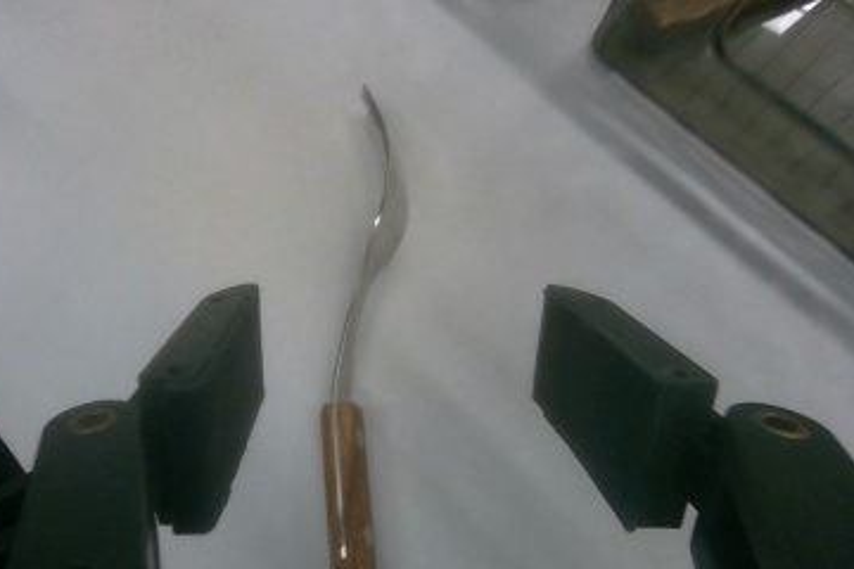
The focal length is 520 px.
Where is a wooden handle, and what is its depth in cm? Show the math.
Pixel: (354, 491)
Opposite edges: (325, 487), (365, 484)
Size in pixels = sqrt((365 - 325)**2 + (487 - 484)**2) = 40 px
Physical size ~ 1.2 cm
Depth = focal length * physical size / size in pixels = 520 * 1.2 / 40 = 15.6 cm
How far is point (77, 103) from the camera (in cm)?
19.8
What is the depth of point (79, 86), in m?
0.200
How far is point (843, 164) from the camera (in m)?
0.145
